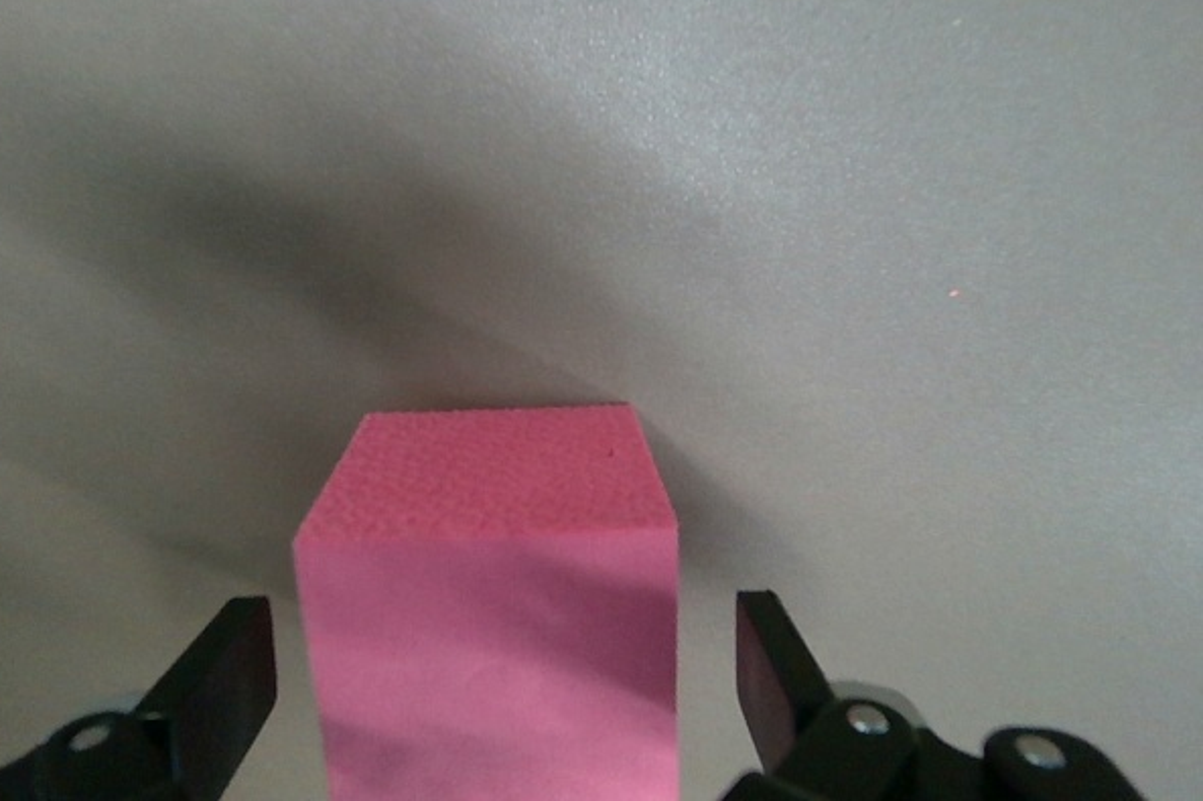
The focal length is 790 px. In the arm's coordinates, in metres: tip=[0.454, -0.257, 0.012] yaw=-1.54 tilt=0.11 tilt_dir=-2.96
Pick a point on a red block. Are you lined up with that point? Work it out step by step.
Red block: at (491, 609)
Where the gripper would land: (506, 603)
Error right in the image ≈ 0.000 m
Error up in the image ≈ 0.025 m
Image right, in the arm's axes = (cos(yaw), sin(yaw)) = (cos(-1.54), sin(-1.54)) = (0.031, -1.000)
Image up, in the arm's axes = (-sin(yaw), cos(yaw)) = (1.000, 0.031)
Move = error right · image right + error up · image up = 0.000 · (0.031, -1.000) + 0.025 · (1.000, 0.031) = (0.025, 0.001) m
Target = tip + move = (0.454, -0.257) + (0.025, 0.001) = (0.479, -0.256) m
Length of the move = √(0.025² + 0.001²) = 0.025 m
Lined up (within 0.02 m)? 0.025 ≥ 0.02, so no
